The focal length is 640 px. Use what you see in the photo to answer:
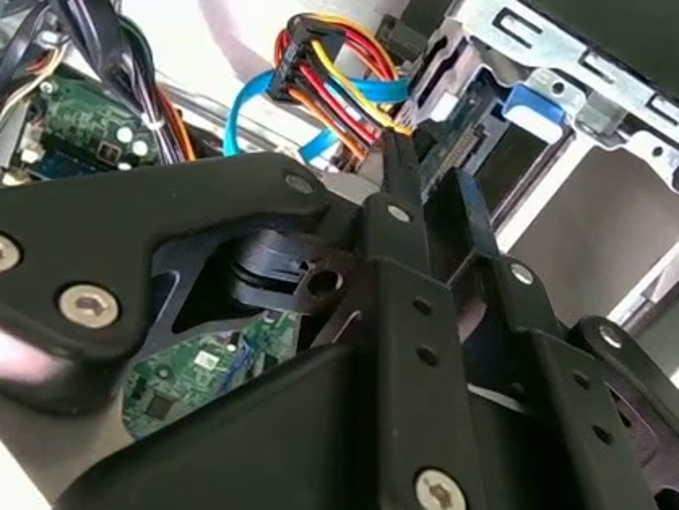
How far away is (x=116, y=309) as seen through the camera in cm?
7.3

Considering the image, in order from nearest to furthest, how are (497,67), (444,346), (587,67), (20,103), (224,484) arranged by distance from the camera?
1. (224,484)
2. (444,346)
3. (587,67)
4. (497,67)
5. (20,103)

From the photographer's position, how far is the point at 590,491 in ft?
0.244

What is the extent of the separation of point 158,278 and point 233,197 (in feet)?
0.058

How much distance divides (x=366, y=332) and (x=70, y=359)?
0.038m

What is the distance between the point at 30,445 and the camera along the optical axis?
67 mm

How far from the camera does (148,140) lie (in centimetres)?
33.4

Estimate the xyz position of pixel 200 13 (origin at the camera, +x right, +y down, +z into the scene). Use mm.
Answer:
(-69, -120, 316)

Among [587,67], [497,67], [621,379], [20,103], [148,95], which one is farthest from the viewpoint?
[20,103]

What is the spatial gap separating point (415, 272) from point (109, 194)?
0.046 m

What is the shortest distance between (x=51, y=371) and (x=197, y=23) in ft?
0.933

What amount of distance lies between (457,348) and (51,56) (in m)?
0.271

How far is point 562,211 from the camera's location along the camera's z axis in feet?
0.970

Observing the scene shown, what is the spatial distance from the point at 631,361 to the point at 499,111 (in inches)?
3.54

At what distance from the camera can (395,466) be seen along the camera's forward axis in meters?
0.066

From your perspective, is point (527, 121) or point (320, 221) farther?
point (527, 121)

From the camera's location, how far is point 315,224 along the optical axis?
0.363ft

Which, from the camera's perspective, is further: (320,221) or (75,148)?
(75,148)

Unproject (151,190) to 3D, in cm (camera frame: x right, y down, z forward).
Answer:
(-2.7, -0.9, 9.3)

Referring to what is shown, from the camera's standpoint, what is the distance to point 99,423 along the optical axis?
2.85 inches

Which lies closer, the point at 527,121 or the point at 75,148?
the point at 527,121

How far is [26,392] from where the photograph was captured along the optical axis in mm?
70

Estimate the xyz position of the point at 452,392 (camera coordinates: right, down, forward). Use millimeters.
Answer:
(14, 17, 80)
